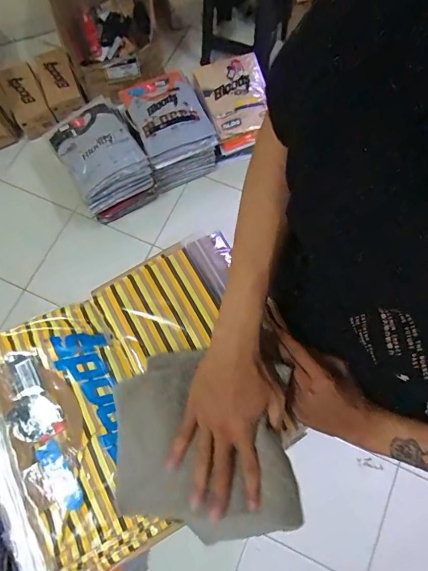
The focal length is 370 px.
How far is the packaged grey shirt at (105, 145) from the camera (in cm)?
142.3
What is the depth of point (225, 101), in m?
1.51
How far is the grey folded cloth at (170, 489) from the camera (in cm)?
42.2
